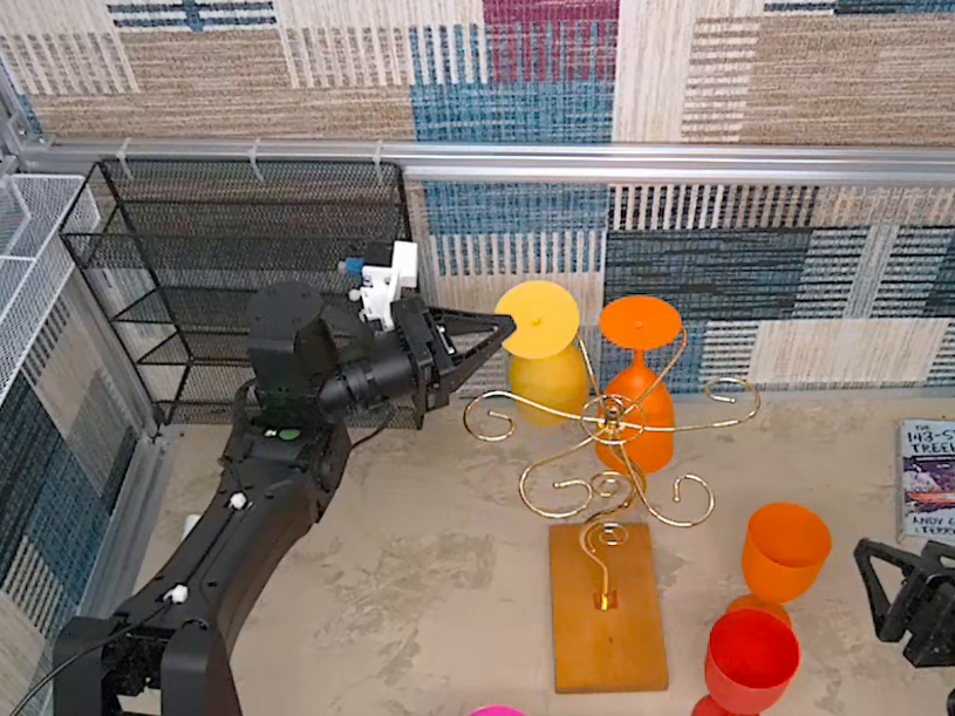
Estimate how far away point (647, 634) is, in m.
0.985
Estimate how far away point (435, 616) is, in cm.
102.4
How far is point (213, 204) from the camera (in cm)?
103.1
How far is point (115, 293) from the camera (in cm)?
112.0
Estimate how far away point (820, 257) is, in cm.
111.7
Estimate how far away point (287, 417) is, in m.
0.703
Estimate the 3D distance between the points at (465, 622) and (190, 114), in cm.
62.3
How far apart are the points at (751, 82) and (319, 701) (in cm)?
80.0
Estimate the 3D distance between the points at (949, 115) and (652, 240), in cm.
34.8
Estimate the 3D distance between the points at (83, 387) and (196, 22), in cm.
47.7
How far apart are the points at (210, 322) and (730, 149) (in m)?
0.688
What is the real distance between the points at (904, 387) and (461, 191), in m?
0.694
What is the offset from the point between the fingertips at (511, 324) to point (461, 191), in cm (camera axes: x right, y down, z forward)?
-6.7, -19.9, 24.6
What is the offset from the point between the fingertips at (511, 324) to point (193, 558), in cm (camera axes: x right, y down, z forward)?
-19.3, 18.9, -22.1
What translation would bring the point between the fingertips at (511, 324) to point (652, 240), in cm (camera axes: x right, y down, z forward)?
16.2, -15.9, 31.0
